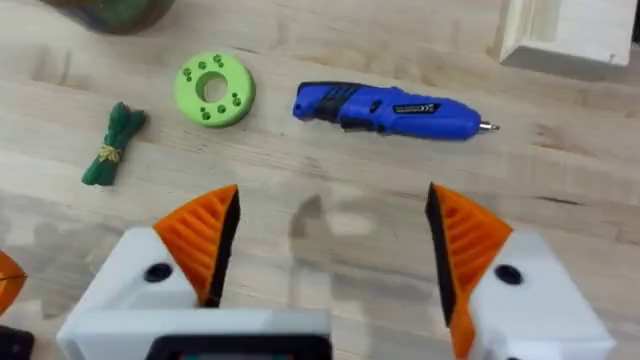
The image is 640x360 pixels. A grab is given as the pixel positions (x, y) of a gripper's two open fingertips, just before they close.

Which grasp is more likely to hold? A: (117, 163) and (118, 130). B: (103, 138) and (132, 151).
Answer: B

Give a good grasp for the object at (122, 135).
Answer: [[93, 148], [139, 154]]

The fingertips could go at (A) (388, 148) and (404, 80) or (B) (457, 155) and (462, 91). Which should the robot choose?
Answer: A

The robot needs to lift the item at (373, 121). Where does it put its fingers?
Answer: [[379, 143], [389, 81]]

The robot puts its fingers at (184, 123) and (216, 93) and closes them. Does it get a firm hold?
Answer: Yes

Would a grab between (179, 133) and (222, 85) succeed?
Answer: Yes

